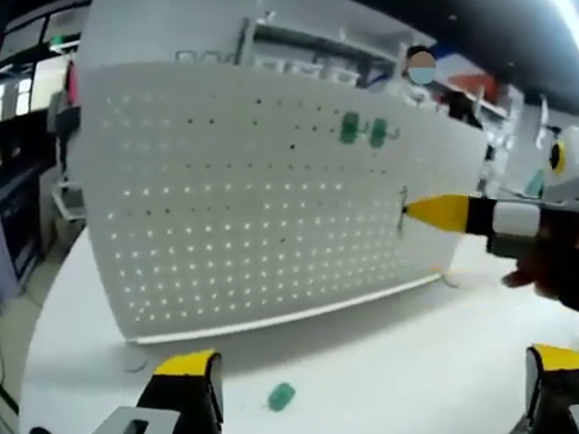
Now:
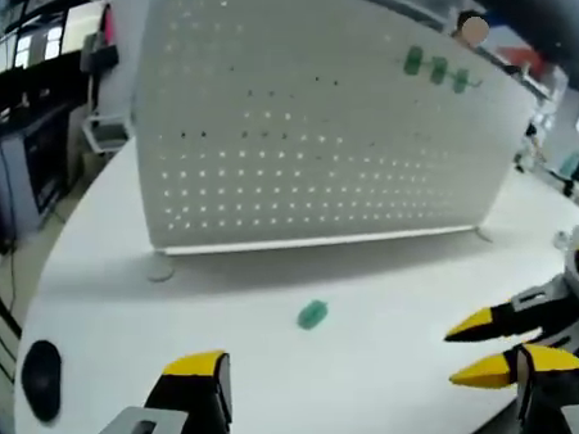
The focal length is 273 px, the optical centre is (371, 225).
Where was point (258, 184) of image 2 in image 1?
[211, 275]
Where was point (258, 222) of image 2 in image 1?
[218, 309]
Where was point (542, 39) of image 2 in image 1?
[494, 61]
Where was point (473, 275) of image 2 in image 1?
[442, 329]
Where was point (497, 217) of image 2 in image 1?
[462, 259]
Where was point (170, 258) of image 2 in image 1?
[141, 347]
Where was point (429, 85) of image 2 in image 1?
[369, 149]
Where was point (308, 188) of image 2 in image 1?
[261, 272]
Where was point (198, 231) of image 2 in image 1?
[163, 322]
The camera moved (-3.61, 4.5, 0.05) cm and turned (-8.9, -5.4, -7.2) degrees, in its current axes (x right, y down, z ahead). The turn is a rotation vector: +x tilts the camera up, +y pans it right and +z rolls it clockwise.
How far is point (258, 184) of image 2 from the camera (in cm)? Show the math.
In image 1: (211, 275)
Lens distortion: too large to triangulate
Depth ≈ 34.1 cm
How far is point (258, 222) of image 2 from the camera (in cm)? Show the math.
In image 1: (218, 309)
Lens distortion: too large to triangulate
Depth ≈ 37.5 cm
